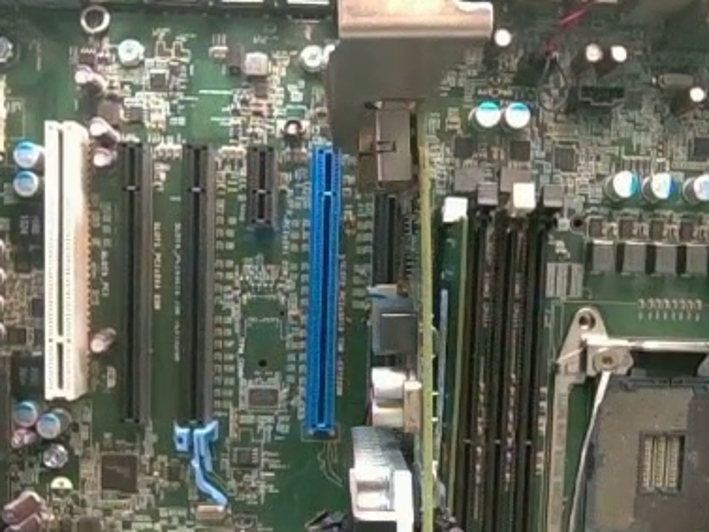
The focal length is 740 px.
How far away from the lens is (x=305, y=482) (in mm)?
244

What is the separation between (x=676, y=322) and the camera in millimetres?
248

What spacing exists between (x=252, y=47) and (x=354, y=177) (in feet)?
0.17

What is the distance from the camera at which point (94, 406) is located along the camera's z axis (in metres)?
0.24

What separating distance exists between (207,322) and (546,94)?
0.13 m

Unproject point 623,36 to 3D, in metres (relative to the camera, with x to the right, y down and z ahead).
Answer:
(0.086, -0.073, 0.243)

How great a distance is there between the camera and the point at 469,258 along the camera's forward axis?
24.2 cm

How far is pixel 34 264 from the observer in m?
0.24

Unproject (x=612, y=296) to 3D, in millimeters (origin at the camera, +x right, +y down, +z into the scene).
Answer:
(86, 10, 247)

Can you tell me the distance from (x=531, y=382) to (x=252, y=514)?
4.05 inches

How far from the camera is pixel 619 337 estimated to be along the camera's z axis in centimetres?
24.7

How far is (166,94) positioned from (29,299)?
0.264 feet

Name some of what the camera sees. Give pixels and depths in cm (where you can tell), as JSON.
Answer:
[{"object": "green motherboard", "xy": [236, 331], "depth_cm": 24.3}, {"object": "gpu", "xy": [382, 500]}]

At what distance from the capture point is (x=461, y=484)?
243mm

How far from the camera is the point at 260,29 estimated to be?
0.799ft
